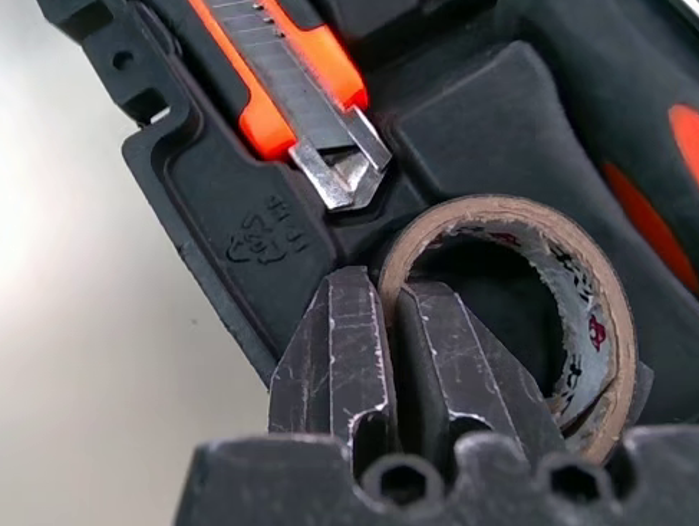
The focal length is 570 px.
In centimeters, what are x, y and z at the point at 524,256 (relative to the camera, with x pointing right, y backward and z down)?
(3.4, -11.0, -0.1)

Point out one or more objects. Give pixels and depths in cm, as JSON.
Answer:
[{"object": "tape roll", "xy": [543, 311], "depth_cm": 11.0}]

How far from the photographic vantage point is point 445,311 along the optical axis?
0.267 feet

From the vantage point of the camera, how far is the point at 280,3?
0.133 m

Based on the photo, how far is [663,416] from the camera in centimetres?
10.1

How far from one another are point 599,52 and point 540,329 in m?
0.060

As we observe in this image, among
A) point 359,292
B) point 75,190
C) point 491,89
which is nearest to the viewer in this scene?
point 359,292

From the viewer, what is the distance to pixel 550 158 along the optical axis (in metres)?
0.115

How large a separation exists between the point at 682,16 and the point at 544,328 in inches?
3.12

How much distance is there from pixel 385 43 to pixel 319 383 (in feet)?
0.320

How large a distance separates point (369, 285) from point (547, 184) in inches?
1.85

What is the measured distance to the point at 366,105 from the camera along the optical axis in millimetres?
134

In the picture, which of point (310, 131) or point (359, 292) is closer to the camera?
point (359, 292)

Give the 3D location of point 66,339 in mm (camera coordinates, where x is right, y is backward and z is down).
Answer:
(-70, -139, 19)

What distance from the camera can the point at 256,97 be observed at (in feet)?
0.413

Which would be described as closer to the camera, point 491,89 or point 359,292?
point 359,292

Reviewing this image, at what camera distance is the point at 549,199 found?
0.114m

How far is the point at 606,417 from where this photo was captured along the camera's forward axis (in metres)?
0.090
